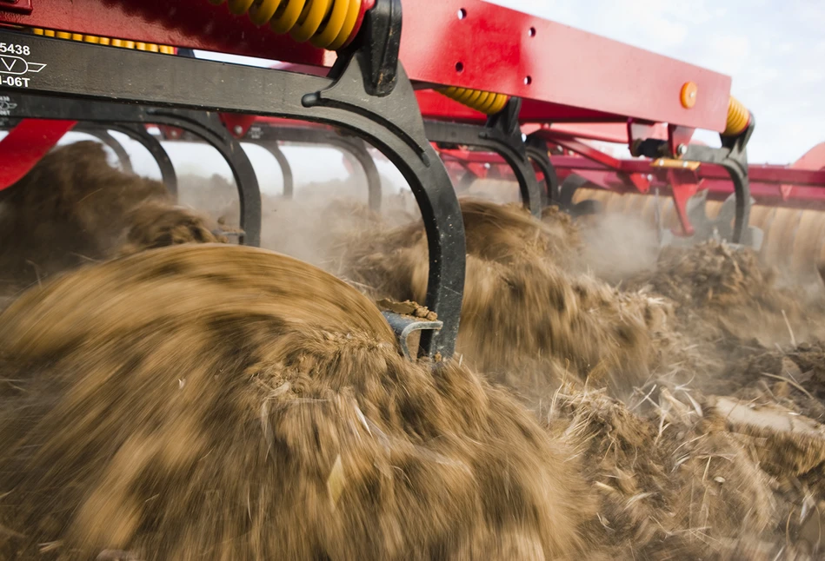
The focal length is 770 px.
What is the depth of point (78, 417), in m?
1.207
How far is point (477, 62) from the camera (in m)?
1.940
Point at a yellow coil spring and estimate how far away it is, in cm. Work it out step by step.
Pixel: (108, 41)
Edges: (35, 30), (174, 51)
Size in pixels = √((174 - 35)² + (51 - 30)²) = 141 px
Real size ≈ 38.0 cm
Distance from the camera = focal length × real size / size in pixels = 770 × 38.0 / 141 = 207.5 cm
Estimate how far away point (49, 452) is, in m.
1.188
